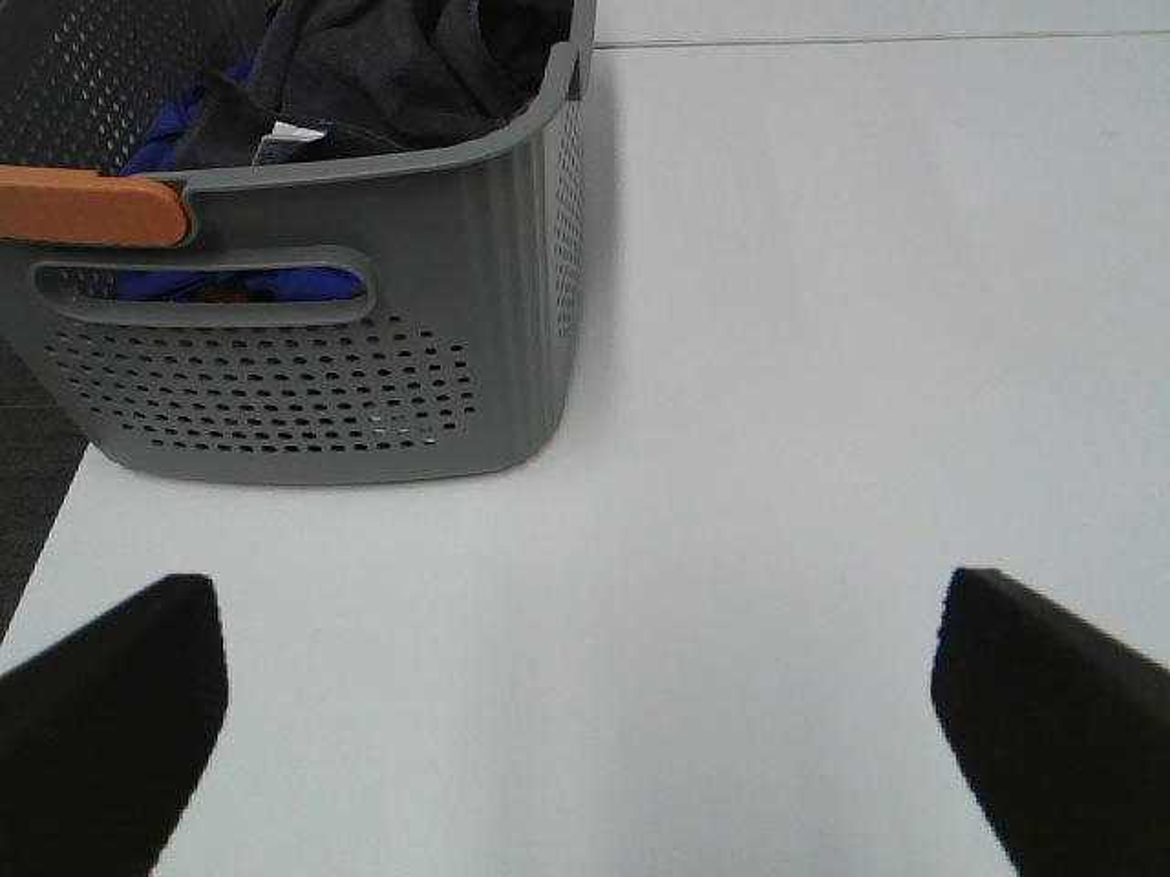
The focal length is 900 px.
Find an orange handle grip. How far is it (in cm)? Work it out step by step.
Location: (92, 205)
Opposite edges: (92, 244), (96, 173)
Size in the image = √((96 − 92)² + (244 − 173)²) = 71 px
Physical size ≈ 2.4 cm
Distance = focal length × physical size / size in the image = 900 × 2.4 / 71 = 30.4 cm
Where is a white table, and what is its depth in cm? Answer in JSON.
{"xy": [823, 366], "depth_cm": 47.6}
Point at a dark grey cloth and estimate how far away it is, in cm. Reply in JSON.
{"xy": [393, 63], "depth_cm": 49.6}
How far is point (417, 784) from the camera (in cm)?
34.8
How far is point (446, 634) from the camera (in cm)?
38.7
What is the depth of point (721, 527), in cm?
41.6
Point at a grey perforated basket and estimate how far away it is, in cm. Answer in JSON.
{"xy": [313, 349], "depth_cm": 35.2}
